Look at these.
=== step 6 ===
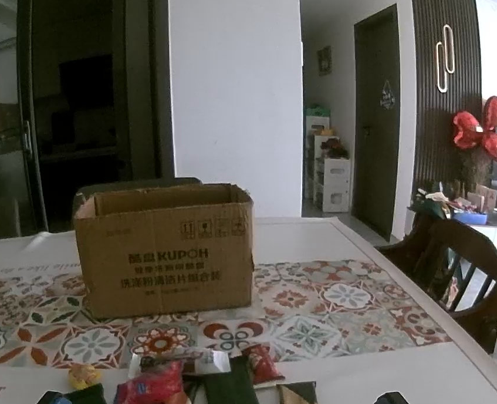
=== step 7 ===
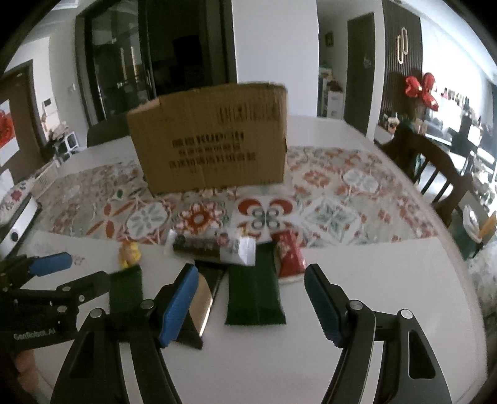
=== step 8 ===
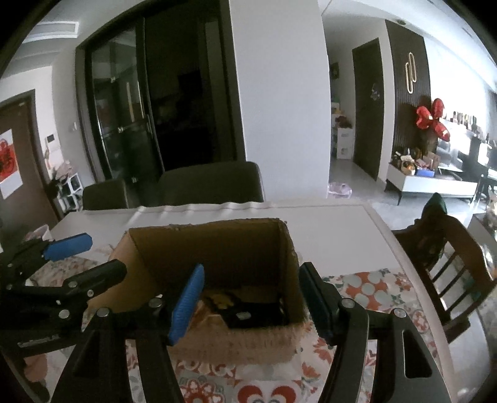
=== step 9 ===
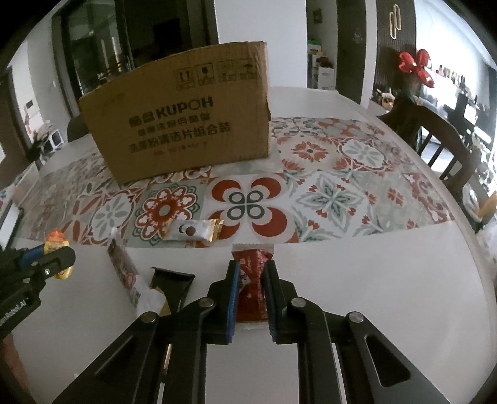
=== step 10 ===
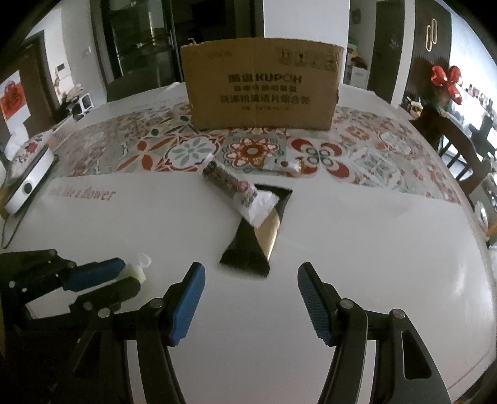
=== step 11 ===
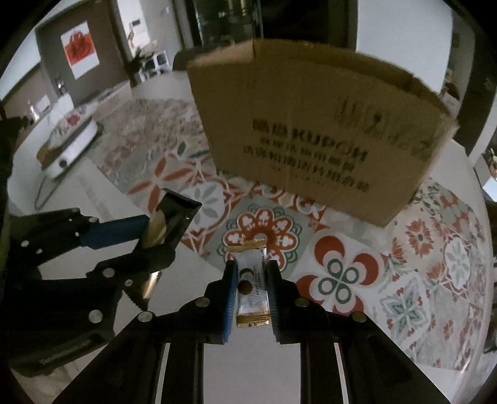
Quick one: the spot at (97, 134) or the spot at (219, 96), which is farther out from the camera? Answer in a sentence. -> The spot at (97, 134) is further.
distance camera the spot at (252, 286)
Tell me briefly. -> Roughly 105 mm.
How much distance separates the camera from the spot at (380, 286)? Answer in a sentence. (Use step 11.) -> The spot at (380, 286) sits about 153 mm away.
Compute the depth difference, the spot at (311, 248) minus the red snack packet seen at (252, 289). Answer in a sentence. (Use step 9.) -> The gap is 51 mm.
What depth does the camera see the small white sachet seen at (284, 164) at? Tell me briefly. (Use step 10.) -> 221 mm or so.
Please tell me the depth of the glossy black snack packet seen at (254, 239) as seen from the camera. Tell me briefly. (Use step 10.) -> Roughly 158 mm.
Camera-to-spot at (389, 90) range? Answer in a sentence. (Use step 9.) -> I'd say 1504 mm.
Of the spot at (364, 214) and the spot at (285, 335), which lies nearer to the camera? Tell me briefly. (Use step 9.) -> The spot at (285, 335), by the look of it.
